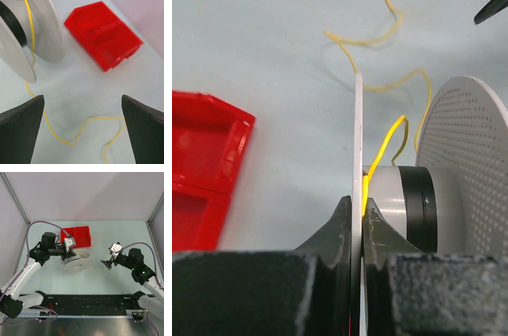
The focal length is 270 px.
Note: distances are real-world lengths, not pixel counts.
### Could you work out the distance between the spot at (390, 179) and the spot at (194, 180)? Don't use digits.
Twenty-nine centimetres.

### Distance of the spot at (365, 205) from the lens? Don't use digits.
Thirteen centimetres.

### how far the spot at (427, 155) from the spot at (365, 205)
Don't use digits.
Eleven centimetres.

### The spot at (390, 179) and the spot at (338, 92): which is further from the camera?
The spot at (338, 92).

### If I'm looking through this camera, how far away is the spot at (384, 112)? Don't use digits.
Forty-two centimetres.

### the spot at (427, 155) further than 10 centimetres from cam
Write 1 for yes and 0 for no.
1

